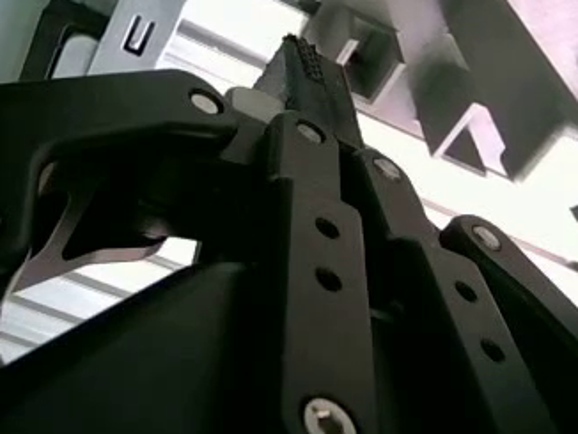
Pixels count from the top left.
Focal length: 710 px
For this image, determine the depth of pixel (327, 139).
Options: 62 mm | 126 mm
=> 126 mm
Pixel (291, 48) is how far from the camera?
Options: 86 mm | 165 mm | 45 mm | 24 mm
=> 165 mm
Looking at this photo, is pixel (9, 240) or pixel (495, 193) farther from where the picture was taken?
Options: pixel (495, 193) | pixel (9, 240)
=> pixel (495, 193)
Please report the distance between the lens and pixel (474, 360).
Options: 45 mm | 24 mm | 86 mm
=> 86 mm
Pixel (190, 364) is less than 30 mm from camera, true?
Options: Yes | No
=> No
